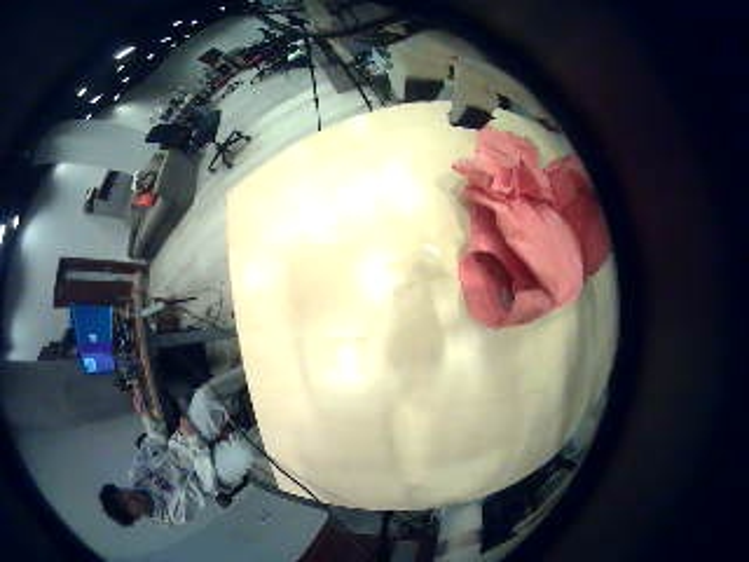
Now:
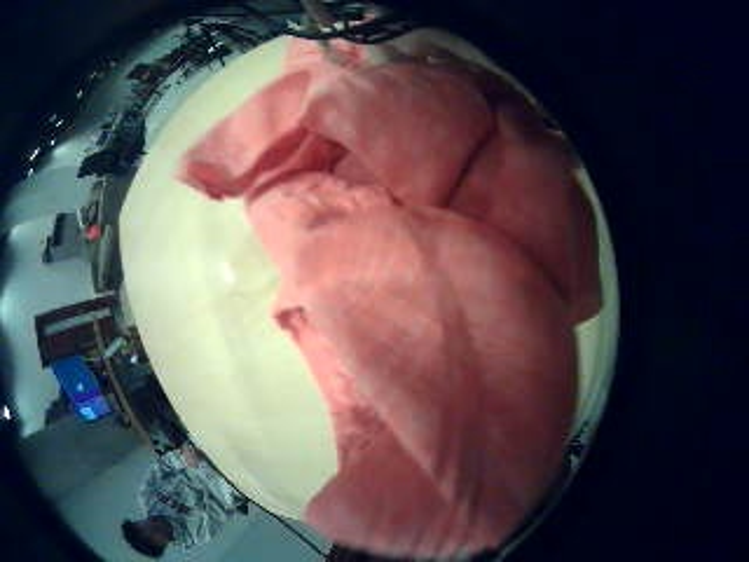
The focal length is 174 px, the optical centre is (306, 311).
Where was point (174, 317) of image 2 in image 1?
[312, 286]
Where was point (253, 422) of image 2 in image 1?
[362, 372]
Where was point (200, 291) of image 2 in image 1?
[354, 273]
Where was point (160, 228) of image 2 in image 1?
[313, 220]
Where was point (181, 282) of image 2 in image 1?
[334, 263]
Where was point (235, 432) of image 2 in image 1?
[332, 385]
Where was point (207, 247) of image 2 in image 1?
[370, 248]
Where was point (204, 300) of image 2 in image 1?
[357, 280]
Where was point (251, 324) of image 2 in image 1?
[394, 299]
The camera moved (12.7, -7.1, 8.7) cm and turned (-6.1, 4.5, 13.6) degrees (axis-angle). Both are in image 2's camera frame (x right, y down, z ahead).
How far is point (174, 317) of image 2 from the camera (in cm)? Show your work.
Match in image 1: (312, 286)
Lens distortion: too large to triangulate
Depth by eye ≈ 17.1 cm
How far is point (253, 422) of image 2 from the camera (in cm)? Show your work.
Match in image 1: (362, 372)
Lens distortion: too large to triangulate
Depth by eye ≈ 15.4 cm
